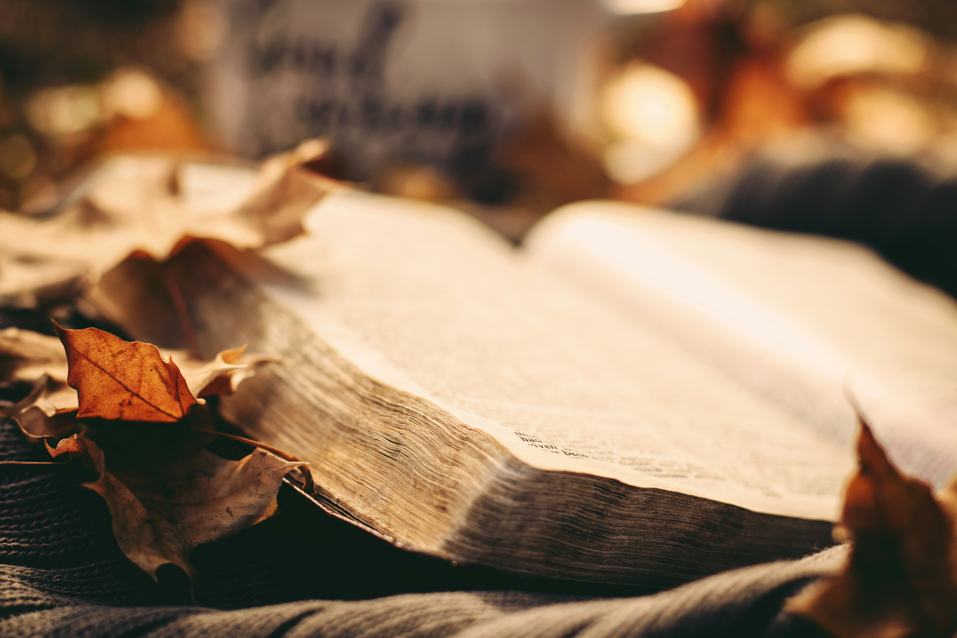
<question>What distance separates the pale dried leaf located at (183, 500) from the camera?</question>
<answer>21 centimetres</answer>
<question>I need the actual distance from the orange maple leaf located at (123, 378) to the pale dried leaf located at (183, 500), not the on-screen one.</question>
<answer>4 centimetres</answer>
<question>I want to know how far the orange maple leaf located at (123, 378) is from the camera.</question>
<answer>21 centimetres</answer>
